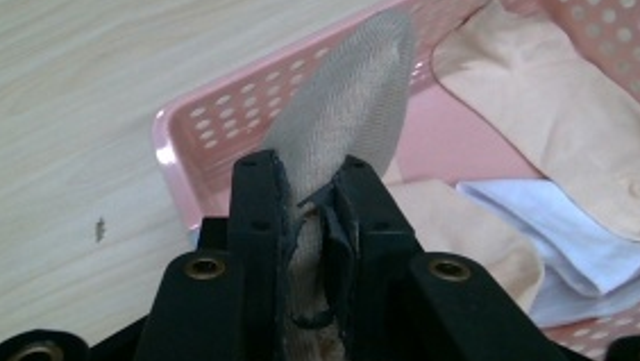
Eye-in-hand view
the spot at column 561, row 230 z distance from camera: 11.9 inches
camera depth of the spot at column 223, row 332: 2.3 inches
Euclidean the spot at column 486, row 71–the spot at column 223, row 332: 12.8 inches
the spot at column 486, row 71 depth estimate: 13.6 inches
